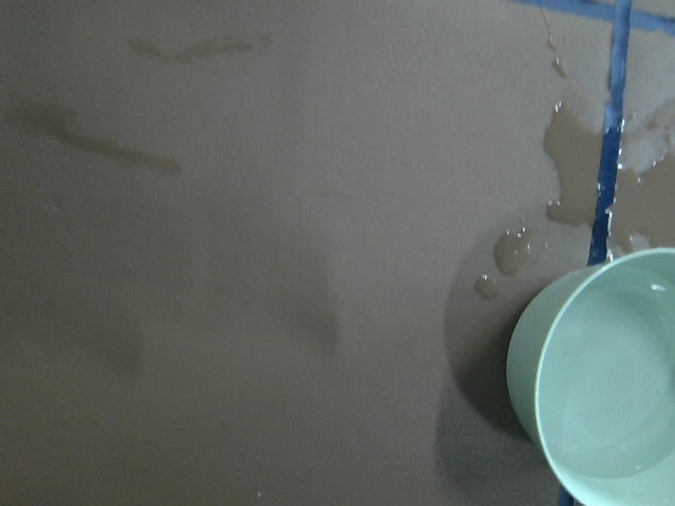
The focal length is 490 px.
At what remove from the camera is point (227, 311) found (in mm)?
219

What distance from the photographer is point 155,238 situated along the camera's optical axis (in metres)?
0.213

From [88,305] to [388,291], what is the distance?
0.434ft

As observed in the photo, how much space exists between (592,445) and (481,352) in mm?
72

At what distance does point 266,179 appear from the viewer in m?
0.221

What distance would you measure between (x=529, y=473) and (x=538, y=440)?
5.9cm

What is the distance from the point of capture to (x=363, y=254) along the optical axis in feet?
0.752

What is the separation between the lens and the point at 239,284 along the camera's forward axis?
0.721 ft

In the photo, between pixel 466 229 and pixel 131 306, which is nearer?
pixel 131 306

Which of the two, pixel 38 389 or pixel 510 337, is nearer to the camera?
pixel 38 389

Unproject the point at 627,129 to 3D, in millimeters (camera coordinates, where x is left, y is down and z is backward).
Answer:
(-149, -65, -252)

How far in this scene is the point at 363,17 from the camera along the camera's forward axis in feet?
0.745

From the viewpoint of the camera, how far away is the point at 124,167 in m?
0.210

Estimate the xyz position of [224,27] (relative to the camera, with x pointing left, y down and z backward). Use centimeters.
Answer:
(5.0, -10.1, -21.6)

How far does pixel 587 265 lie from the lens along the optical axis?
0.818 feet

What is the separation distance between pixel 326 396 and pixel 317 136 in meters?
0.120

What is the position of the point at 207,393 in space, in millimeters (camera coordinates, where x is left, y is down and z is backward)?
(58, 61, -218)

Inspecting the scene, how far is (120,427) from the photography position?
212 millimetres

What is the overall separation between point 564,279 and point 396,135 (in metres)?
0.103

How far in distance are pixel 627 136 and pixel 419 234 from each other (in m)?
0.123

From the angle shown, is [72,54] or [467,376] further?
[467,376]
